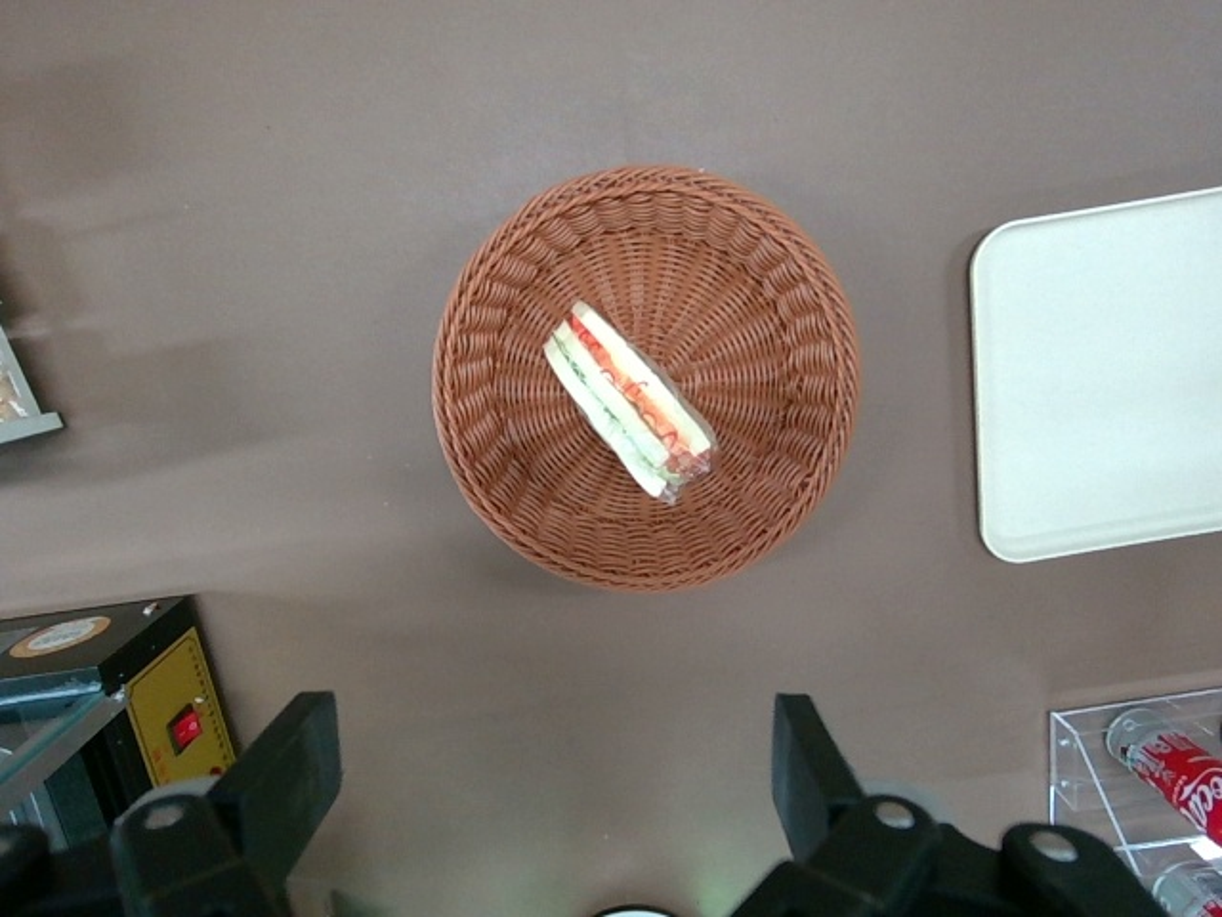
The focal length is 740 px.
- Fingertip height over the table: 0.411 m.
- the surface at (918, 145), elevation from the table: 0.000 m.
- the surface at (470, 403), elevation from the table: 0.038 m.
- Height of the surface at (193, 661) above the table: 0.030 m.
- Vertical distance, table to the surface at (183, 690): 0.054 m.
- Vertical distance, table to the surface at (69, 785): 0.155 m.
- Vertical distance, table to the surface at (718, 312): 0.016 m.
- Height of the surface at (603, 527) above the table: 0.017 m.
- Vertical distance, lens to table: 0.556 m.
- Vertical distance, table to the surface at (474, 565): 0.000 m.
